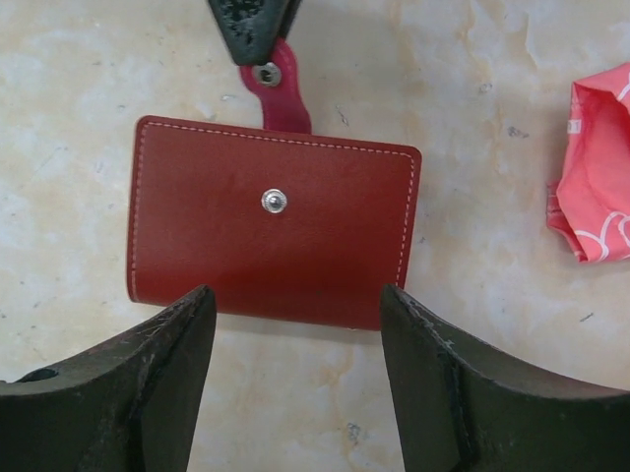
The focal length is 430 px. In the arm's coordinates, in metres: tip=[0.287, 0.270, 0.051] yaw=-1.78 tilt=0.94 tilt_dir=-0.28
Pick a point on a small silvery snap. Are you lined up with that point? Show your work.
Small silvery snap: pixel (275, 201)
Spot straight below the gripper: (294, 295)
Gap right in the picture ≈ -0.007 m
Gap up in the picture ≈ 0.034 m
Picture right, in the arm's axes = (cos(yaw), sin(yaw)) = (cos(-1.78), sin(-1.78)) = (-0.208, -0.978)
Picture up, in the arm's axes = (-sin(yaw), cos(yaw)) = (0.978, -0.208)
Move = gap right × picture right + gap up × picture up = -0.007 × (-0.208, -0.978) + 0.034 × (0.978, -0.208) = (0.035, 0.000) m
Target = tip + move = (0.287, 0.270) + (0.035, 0.000) = (0.322, 0.270) m
Length of the move = √(0.035² + 0.000²) = 0.035 m
Lined up (within 0.02 m)? 0.035 ≥ 0.02, so no
